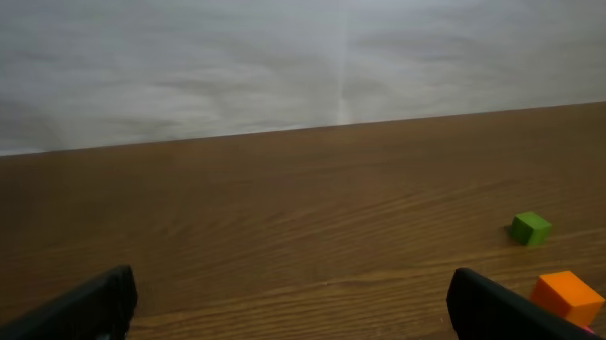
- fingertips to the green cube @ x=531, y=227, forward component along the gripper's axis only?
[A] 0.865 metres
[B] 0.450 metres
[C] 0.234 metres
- C
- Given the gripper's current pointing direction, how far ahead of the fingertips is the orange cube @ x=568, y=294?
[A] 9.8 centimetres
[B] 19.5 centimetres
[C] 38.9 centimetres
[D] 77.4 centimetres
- A
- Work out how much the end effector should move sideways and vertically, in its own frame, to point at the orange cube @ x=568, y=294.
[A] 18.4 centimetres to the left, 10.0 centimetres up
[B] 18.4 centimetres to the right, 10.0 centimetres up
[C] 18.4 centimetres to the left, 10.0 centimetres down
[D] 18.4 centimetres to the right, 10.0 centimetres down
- D
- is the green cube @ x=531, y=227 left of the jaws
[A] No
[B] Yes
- A
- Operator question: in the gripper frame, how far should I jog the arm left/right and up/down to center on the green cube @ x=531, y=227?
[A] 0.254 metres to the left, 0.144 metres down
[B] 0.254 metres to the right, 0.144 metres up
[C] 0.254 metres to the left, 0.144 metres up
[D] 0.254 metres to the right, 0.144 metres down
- D
